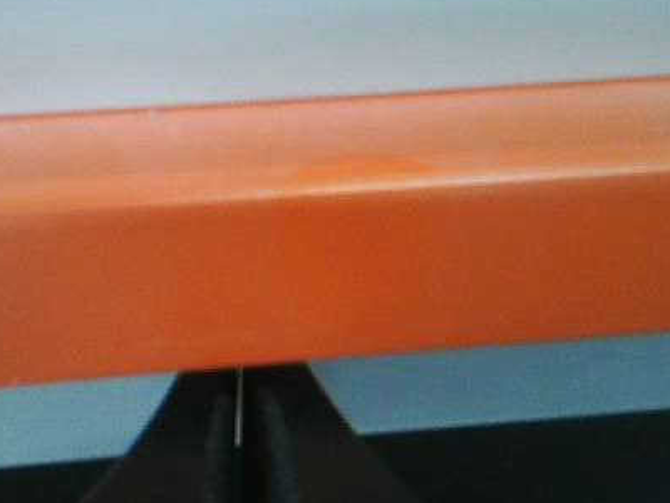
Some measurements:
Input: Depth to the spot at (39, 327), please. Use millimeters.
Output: 86 mm
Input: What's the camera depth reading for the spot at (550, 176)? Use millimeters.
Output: 91 mm
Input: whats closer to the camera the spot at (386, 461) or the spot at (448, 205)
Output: the spot at (448, 205)
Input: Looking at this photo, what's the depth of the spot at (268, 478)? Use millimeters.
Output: 87 mm
